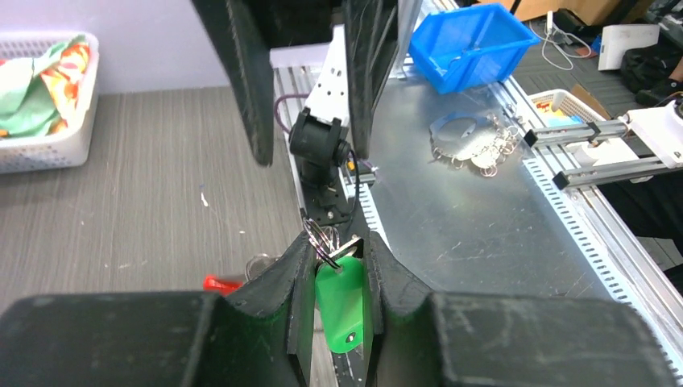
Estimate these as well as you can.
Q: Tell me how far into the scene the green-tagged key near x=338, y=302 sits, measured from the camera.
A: About 5.4 inches.
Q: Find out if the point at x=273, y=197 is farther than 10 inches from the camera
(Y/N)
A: Y
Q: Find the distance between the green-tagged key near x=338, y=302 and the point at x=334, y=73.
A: Around 15.8 inches, point to point.
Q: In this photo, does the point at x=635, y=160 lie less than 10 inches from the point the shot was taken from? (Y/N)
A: N
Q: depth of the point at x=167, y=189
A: About 22.7 inches from the camera.
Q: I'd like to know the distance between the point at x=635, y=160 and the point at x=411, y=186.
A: It's about 19.6 inches.
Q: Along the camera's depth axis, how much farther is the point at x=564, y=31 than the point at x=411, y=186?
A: The point at x=564, y=31 is 80.5 inches farther back.
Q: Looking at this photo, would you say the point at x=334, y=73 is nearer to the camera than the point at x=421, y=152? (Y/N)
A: Y
